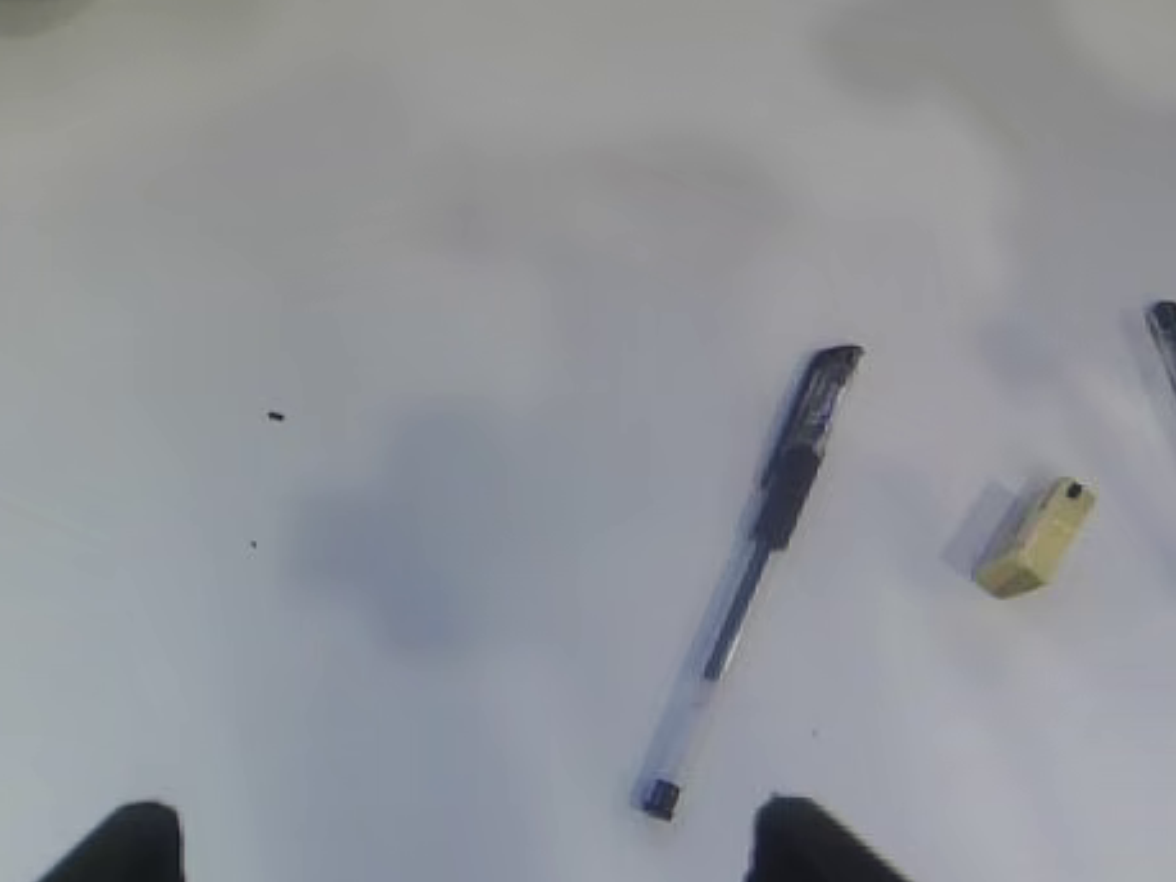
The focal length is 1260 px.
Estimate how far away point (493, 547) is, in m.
0.340
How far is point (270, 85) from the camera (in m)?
0.363
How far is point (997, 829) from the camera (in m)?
0.346
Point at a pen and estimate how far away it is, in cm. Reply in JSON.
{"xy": [798, 452], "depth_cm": 35.6}
